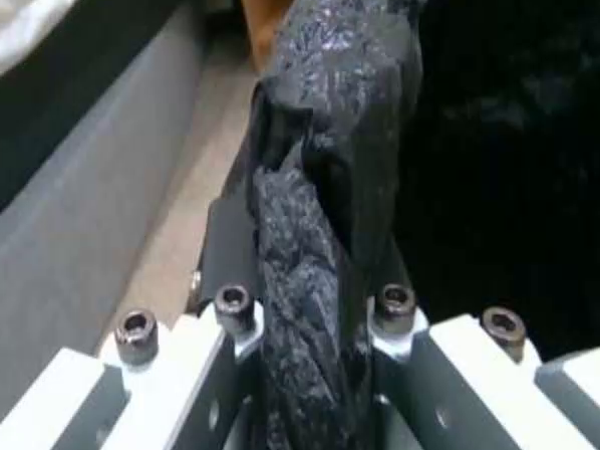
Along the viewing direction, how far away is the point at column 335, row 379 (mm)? Approximately 86 mm.
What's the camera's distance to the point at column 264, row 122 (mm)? About 108 mm.
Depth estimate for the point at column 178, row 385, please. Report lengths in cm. About 7.8 cm.
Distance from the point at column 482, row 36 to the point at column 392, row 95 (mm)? It's about 90 mm.
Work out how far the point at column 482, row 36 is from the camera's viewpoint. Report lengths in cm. It's roughly 17.6 cm from the lens.
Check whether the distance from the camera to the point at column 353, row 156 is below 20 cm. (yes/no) Yes.
